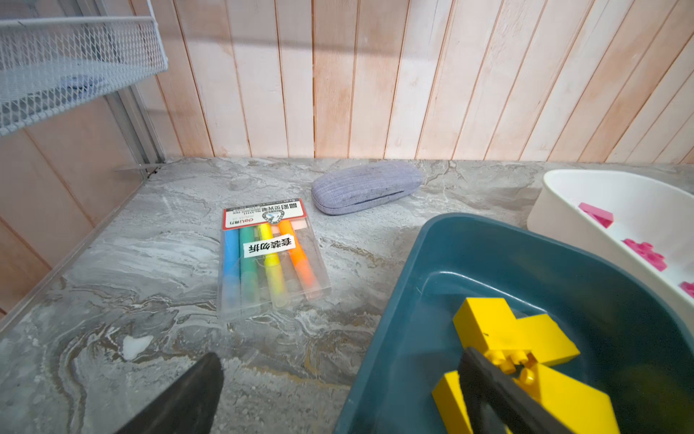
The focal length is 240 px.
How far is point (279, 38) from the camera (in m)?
0.365
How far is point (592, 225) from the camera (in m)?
0.218
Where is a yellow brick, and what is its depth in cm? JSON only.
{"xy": [553, 348], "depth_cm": 18.3}
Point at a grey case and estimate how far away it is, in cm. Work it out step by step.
Location: (348, 190)
Edges: (362, 165), (371, 206)
Apparent size = √((371 − 362)² + (206 − 165)²) = 42 px
Real size ≈ 5.5 cm
Depth = focal length × real size ÷ apparent size = 240 × 5.5 ÷ 42 = 31.4 cm
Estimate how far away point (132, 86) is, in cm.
37.6
